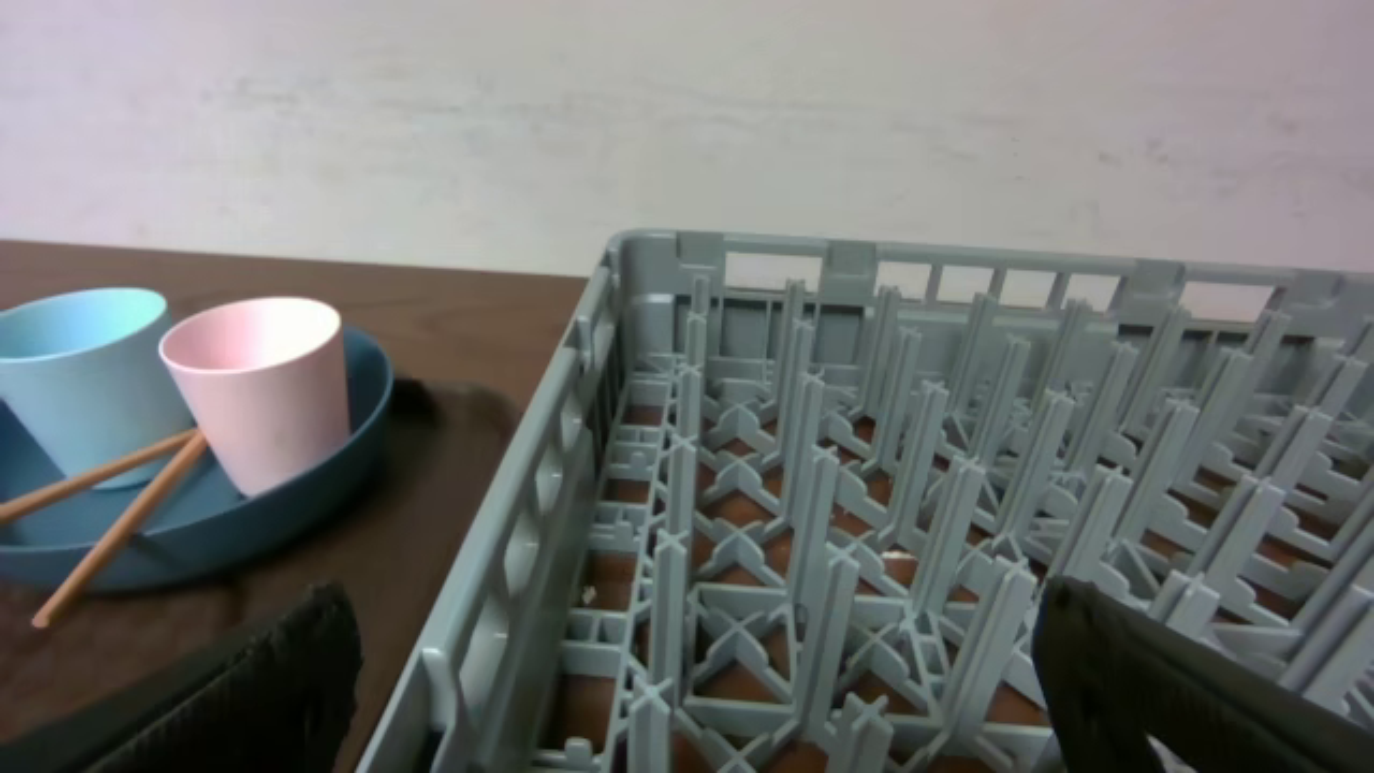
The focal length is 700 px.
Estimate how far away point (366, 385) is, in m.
0.381
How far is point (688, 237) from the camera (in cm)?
41.5
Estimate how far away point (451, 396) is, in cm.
43.8
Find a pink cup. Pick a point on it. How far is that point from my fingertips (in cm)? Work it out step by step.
Where the fingertips would meet: pixel (679, 639), depth ≈ 9.5 cm
Pink cup: pixel (260, 387), depth ≈ 29.5 cm
Ahead = object depth - fingertip depth = 29.5 - 9.5 = 20.0 cm
Right of the fingertips ≈ -17.9 cm
Down from the fingertips ≈ -3.3 cm
Straight-line distance = √(ahead² + right² + down²) = √(20.0² + (-17.9)² + (-3.3)²) = 27.0 cm
